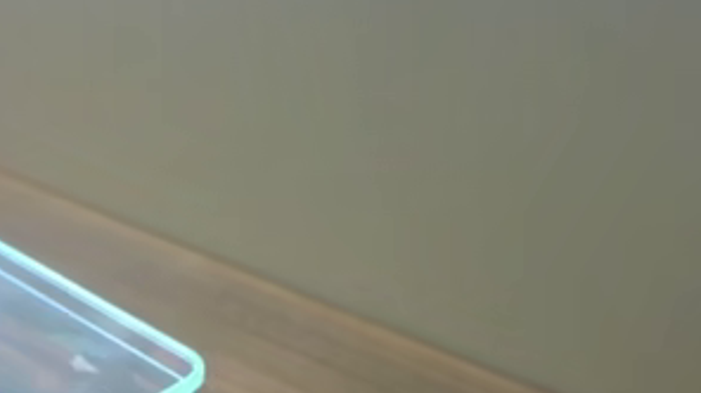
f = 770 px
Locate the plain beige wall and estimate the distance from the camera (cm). (562, 58), 56.5 cm
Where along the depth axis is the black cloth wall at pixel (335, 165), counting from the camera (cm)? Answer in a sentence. I can't see the black cloth wall here.
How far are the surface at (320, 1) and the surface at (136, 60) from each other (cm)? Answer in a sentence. That's roughly 19.1 cm.
